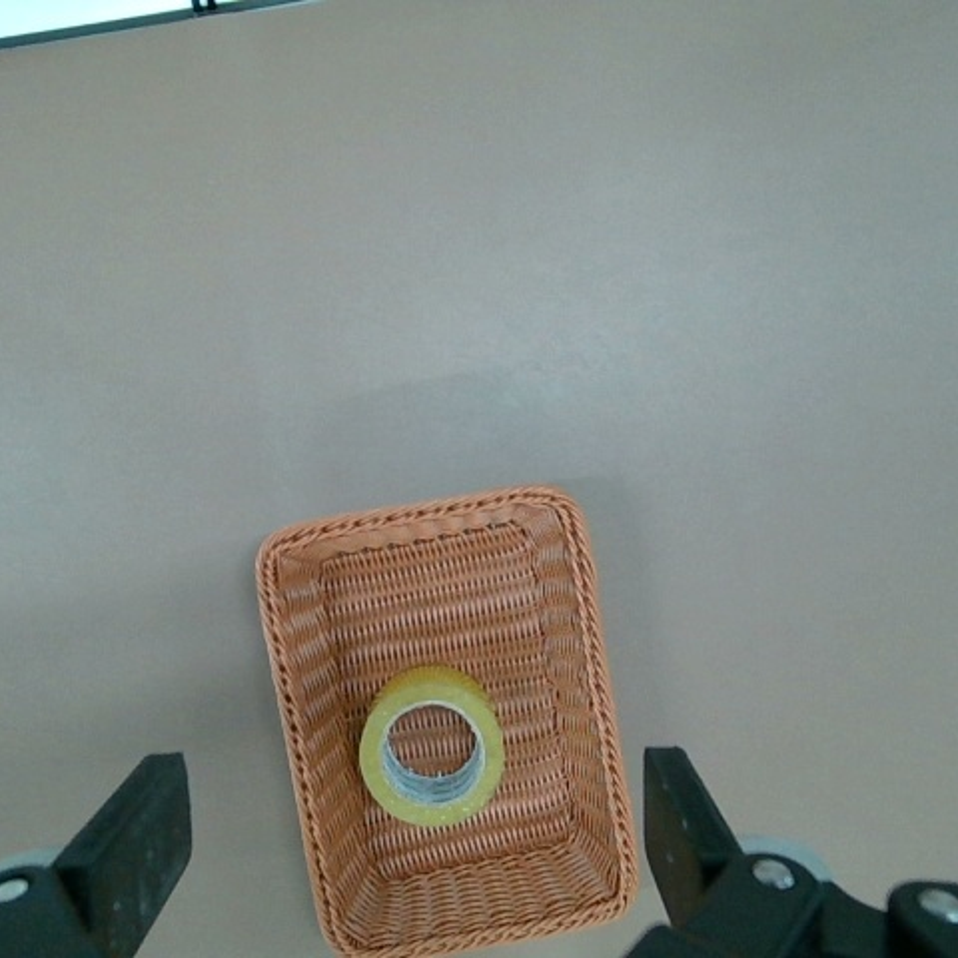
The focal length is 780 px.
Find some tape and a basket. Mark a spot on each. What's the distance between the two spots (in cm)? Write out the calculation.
Tape: at (420, 799), depth ≈ 59.6 cm
Basket: at (474, 583), depth ≈ 61.9 cm
Gap across the image ≈ 16.9 cm
Depth gap = 61.9 - 59.6 = 2.3 cm
Total distance = sqrt(gap across the image^2 + depth gap^2) = sqrt(16.9^2 + 2.3^2) = 17.1 cm
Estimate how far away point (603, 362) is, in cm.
61.4
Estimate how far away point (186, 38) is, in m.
0.59
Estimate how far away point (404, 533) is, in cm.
60.3
